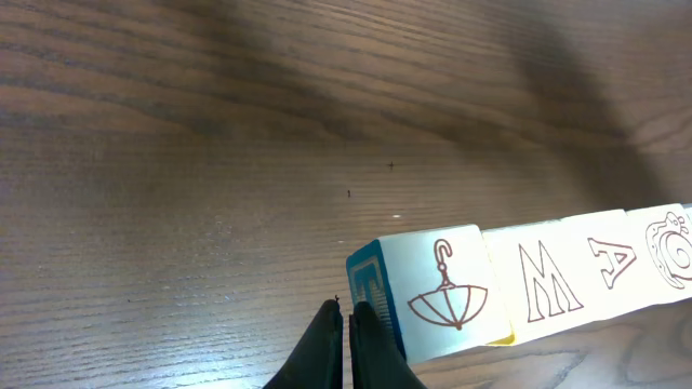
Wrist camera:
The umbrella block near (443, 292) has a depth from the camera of 88 millimetres.
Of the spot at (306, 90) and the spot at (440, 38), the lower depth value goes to the spot at (306, 90).
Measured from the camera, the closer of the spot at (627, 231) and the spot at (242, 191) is the spot at (627, 231).
